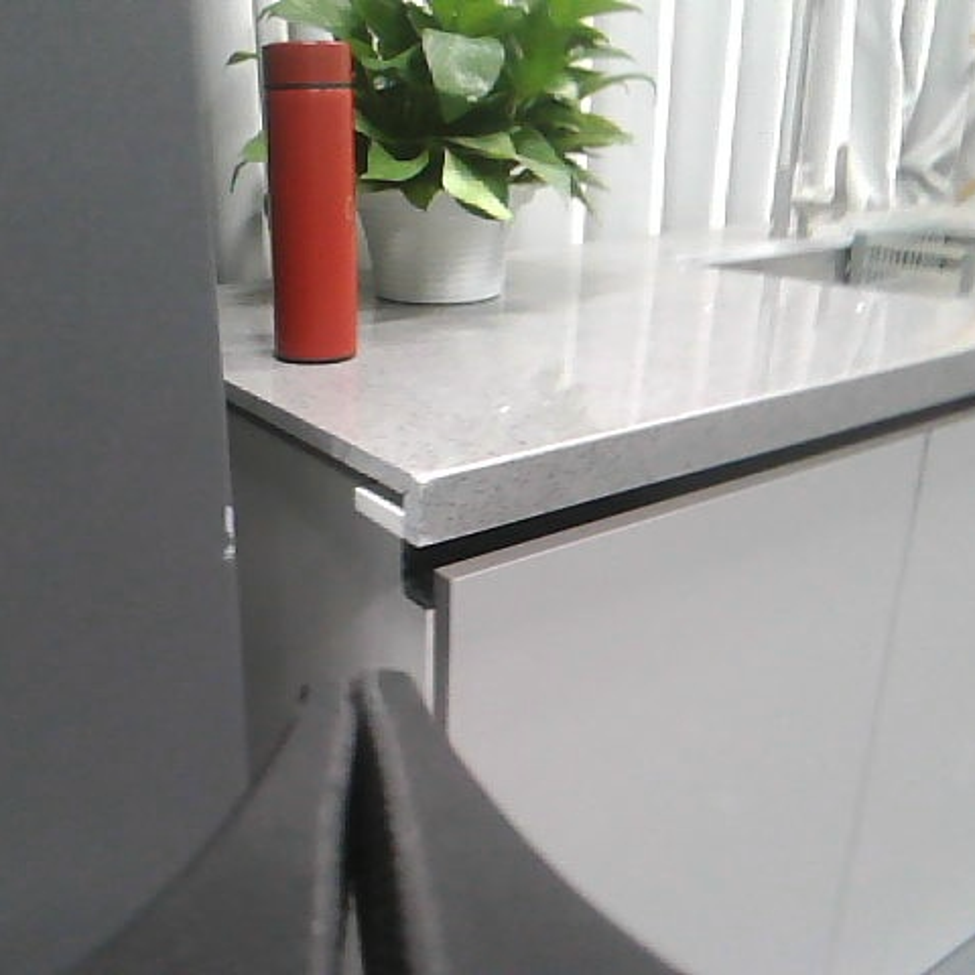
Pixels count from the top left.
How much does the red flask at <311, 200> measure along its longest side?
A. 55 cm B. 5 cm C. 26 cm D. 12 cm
C.
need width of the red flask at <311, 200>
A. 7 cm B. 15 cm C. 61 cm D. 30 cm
A.
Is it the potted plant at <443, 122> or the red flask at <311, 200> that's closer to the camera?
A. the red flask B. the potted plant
A.
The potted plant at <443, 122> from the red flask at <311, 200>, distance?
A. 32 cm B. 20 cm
B.
